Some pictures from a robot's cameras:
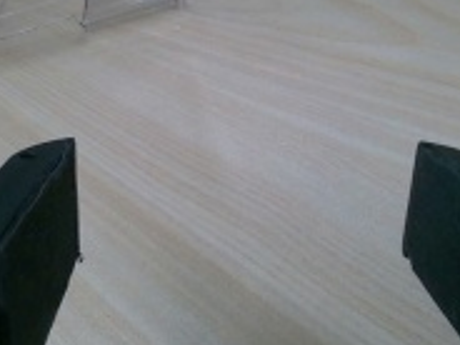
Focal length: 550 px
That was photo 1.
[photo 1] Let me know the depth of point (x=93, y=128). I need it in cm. 20.3 cm.
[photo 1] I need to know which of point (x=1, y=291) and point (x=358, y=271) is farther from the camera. Point (x=358, y=271).
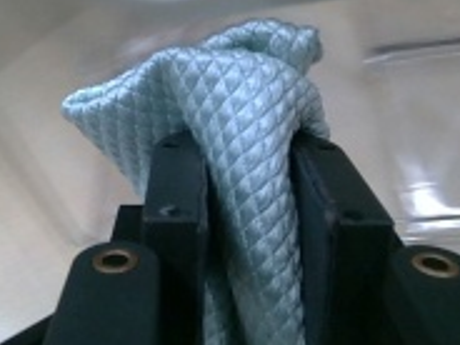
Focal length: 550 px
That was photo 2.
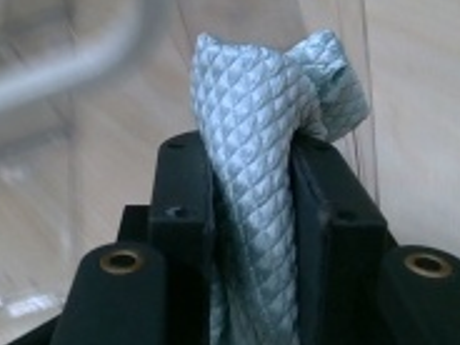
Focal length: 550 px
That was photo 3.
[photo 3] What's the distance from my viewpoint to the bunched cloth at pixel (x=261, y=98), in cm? 8.8 cm.
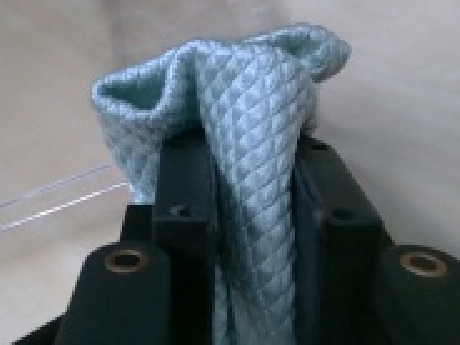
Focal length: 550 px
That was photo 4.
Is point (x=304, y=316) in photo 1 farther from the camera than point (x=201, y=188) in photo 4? Yes.
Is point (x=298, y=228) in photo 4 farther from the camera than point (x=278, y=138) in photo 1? No.
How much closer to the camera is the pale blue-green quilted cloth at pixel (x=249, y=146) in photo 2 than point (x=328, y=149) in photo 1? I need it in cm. 8.2 cm.
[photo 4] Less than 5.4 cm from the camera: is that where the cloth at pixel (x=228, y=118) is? No.
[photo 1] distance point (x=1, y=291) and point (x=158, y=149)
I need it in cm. 12.6 cm.
